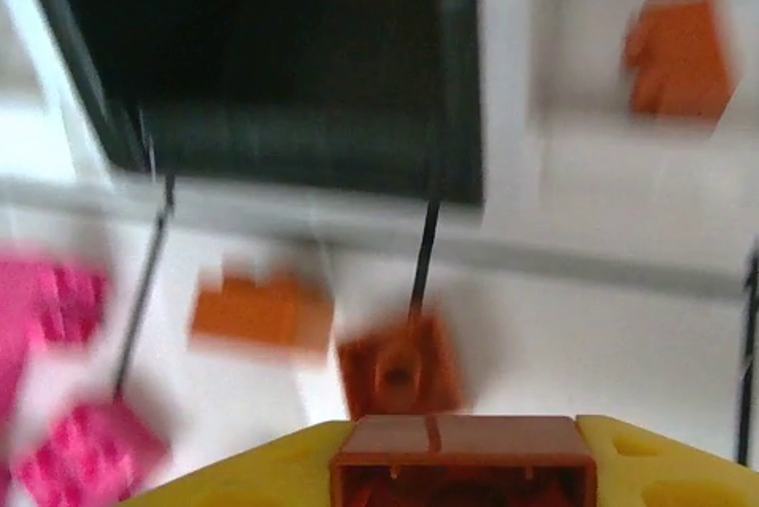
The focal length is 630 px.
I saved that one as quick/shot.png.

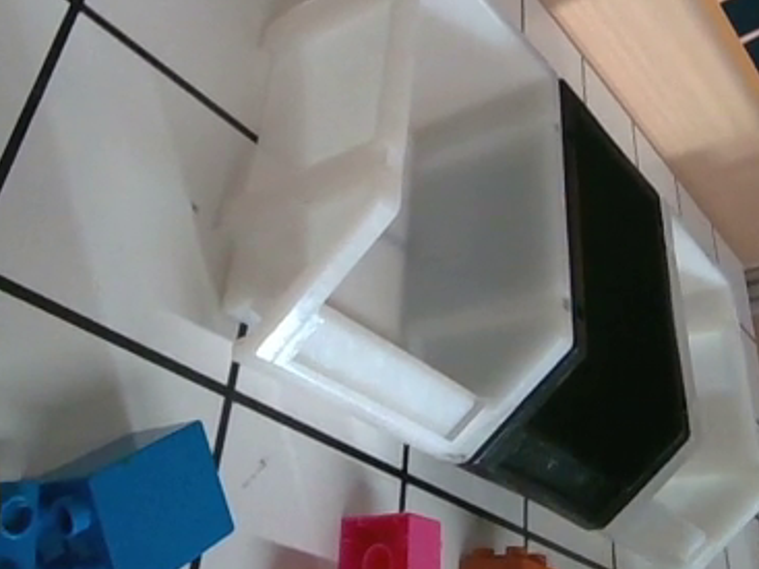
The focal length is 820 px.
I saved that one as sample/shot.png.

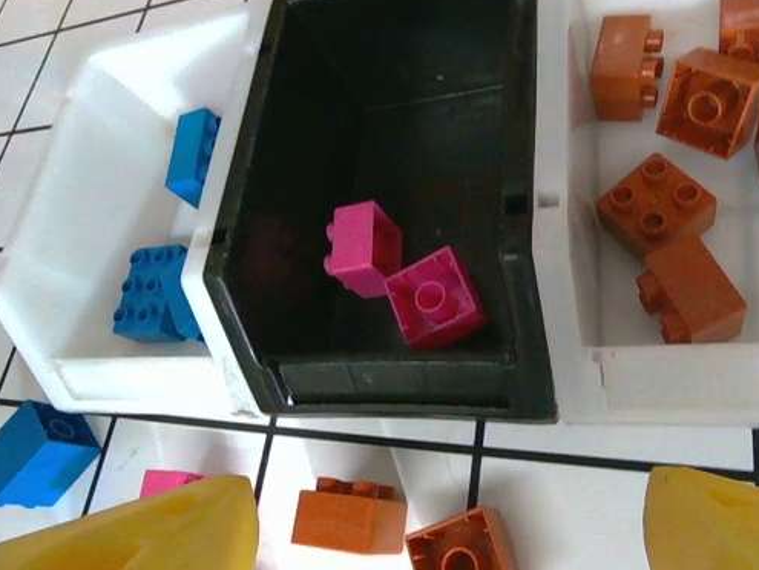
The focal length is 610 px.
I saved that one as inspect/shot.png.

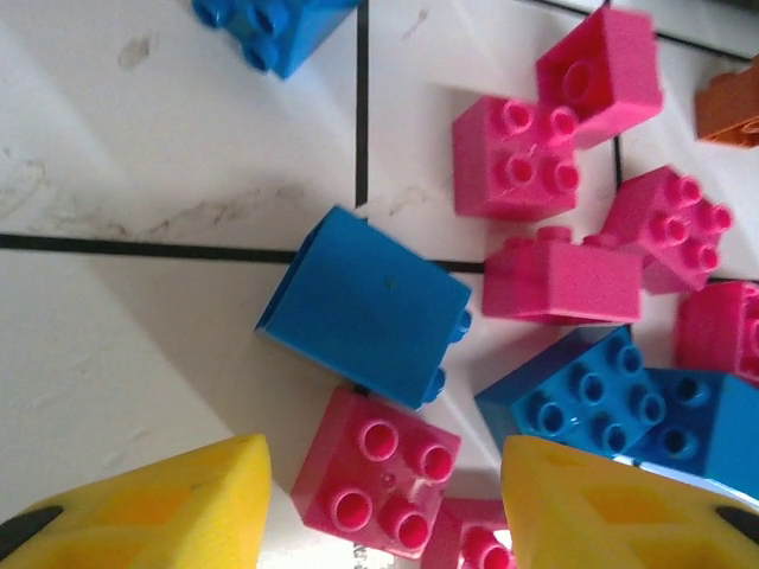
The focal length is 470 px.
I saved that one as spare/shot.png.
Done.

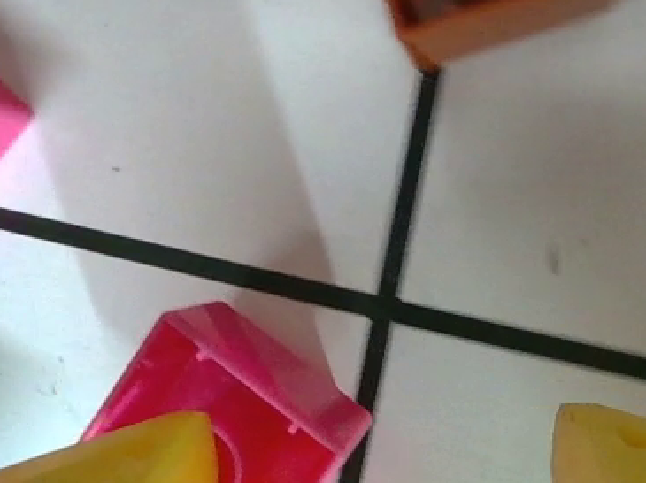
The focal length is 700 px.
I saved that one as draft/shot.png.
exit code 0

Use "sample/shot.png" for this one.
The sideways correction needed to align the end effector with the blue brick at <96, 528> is 7 centimeters to the left.
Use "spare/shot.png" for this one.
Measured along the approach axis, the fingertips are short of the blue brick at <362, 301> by 2 centimeters.
